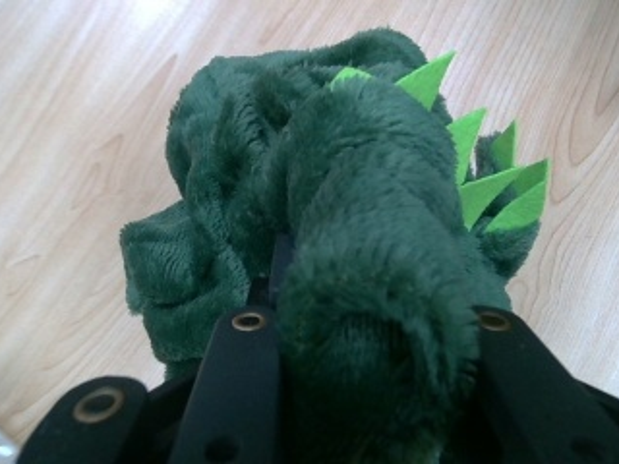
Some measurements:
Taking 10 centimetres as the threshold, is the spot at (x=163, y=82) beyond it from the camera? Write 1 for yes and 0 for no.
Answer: 1
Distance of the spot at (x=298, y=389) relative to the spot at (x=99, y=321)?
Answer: The segment joining the spot at (x=99, y=321) and the spot at (x=298, y=389) has a length of 23.4 centimetres.
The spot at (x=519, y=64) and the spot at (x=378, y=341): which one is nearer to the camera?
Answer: Of the spot at (x=519, y=64) and the spot at (x=378, y=341), the shallower in depth is the spot at (x=378, y=341).
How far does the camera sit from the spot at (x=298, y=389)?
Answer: The depth of the spot at (x=298, y=389) is 7.0 centimetres.
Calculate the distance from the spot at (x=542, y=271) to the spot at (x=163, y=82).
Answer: In the real scene, the spot at (x=542, y=271) and the spot at (x=163, y=82) are separated by 27.7 centimetres, point to point.
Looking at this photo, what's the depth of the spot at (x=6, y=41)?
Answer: The distance from the camera to the spot at (x=6, y=41) comes out to 31.7 centimetres.
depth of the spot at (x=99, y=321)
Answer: The camera is separated from the spot at (x=99, y=321) by 26.2 centimetres.
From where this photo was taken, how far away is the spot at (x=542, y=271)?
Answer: In camera coordinates, the spot at (x=542, y=271) has a depth of 24.5 centimetres.
